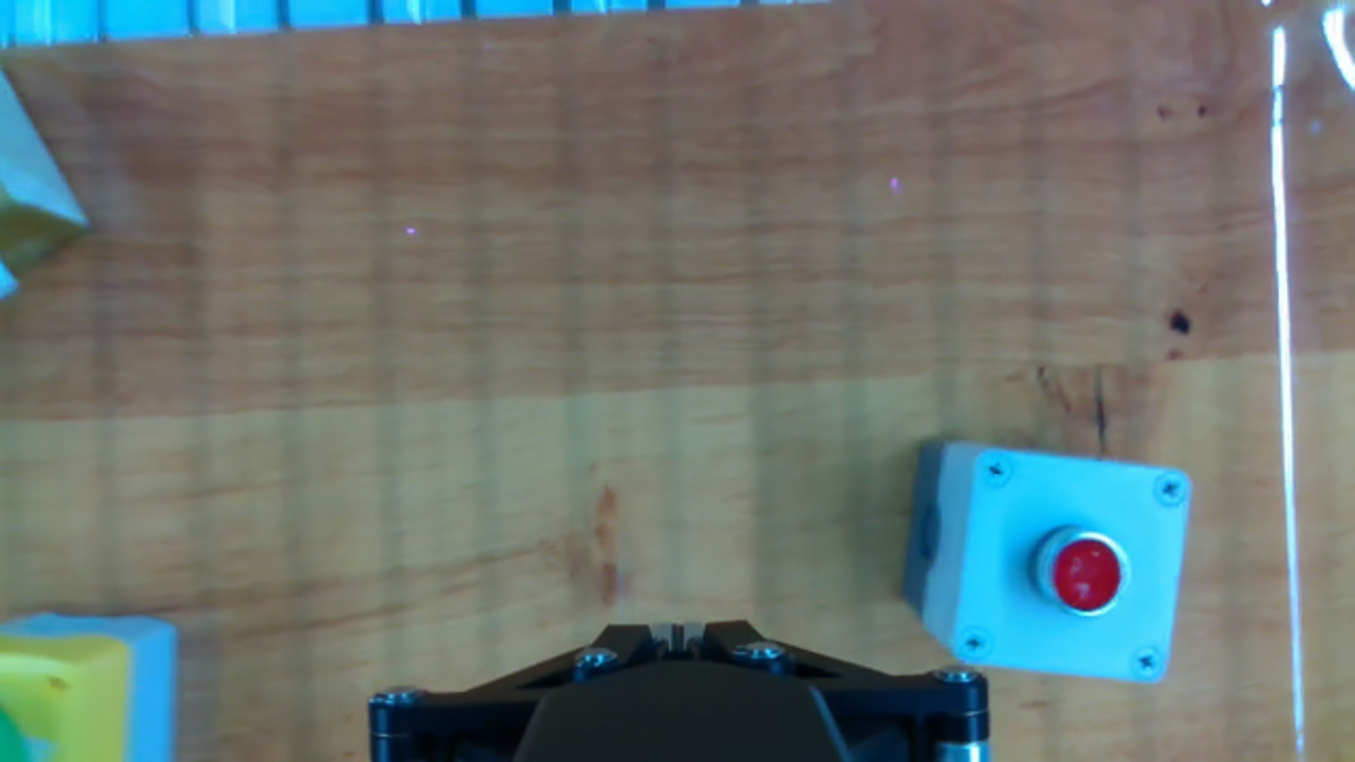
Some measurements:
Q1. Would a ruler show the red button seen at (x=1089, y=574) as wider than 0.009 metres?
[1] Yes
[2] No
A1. 1

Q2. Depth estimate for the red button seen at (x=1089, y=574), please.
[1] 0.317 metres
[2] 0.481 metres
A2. 1

